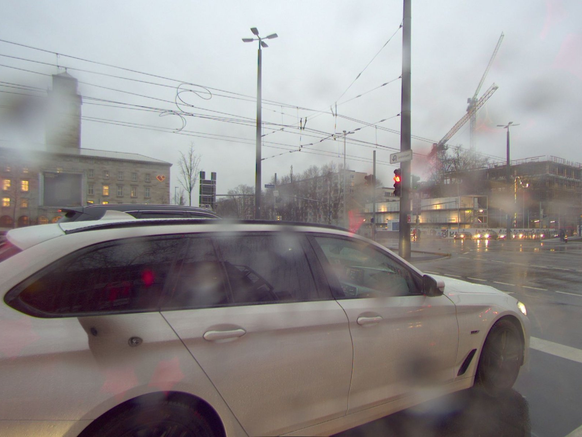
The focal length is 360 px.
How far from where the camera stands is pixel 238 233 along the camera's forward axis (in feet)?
7.29

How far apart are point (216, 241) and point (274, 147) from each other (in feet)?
70.2

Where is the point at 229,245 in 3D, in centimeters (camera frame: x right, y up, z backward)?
(-37, -16, -219)

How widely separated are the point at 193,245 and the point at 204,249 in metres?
0.06

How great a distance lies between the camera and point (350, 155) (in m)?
15.3

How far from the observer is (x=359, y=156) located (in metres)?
15.2

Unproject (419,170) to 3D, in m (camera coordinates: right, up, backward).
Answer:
(5.22, 1.86, -14.47)

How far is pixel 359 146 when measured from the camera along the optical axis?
1504cm

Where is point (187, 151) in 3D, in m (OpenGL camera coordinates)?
(-6.32, 3.94, -21.97)

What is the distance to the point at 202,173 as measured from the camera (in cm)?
4240

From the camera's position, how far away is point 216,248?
2.14m

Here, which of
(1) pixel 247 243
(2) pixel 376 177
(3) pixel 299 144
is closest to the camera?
(1) pixel 247 243

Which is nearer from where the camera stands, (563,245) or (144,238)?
(144,238)

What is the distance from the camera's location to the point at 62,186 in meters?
47.1

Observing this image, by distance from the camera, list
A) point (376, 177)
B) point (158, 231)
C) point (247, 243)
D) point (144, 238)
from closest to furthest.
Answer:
point (144, 238)
point (158, 231)
point (247, 243)
point (376, 177)

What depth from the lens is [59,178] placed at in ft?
154

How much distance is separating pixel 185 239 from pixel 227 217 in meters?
0.49

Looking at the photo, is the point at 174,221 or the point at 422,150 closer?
the point at 174,221

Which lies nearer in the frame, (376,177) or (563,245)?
(376,177)

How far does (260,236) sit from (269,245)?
108mm

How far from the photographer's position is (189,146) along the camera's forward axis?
2215 centimetres

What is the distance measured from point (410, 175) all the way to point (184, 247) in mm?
13699

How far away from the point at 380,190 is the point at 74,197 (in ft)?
151
